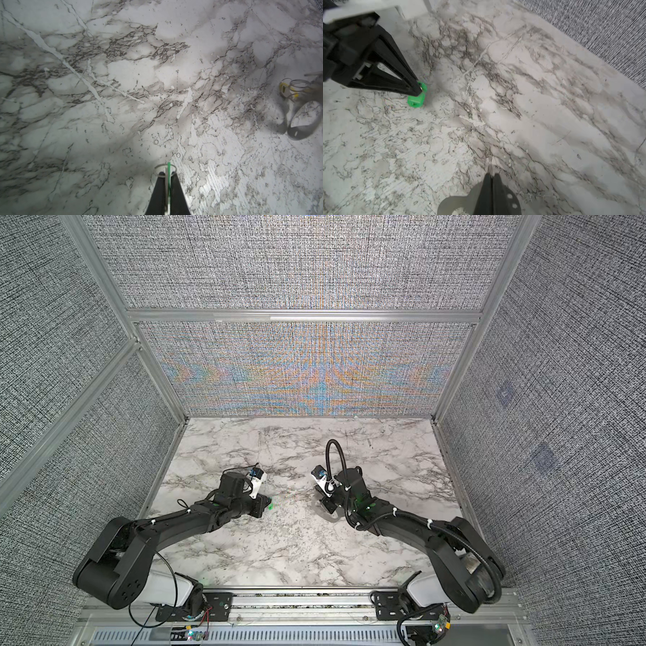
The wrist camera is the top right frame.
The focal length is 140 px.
Measured from the fingertips, the green key located at <416, 99> is 6.9 in away.
